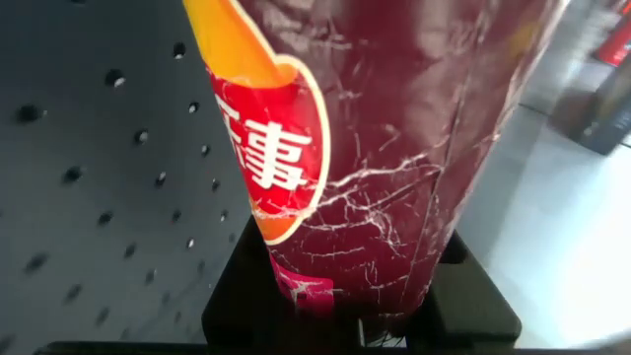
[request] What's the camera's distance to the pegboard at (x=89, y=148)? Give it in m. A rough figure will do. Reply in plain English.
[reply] 0.11 m, roughly.
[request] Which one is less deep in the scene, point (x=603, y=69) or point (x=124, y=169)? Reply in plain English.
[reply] Point (x=124, y=169) is closer.
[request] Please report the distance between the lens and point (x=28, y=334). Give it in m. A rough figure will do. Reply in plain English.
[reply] Roughly 0.12 m.
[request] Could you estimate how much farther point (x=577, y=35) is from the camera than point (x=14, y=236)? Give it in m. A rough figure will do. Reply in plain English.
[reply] About 0.48 m further away.
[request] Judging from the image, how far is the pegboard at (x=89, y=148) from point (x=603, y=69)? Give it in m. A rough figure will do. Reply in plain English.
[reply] It comes to 0.68 m.
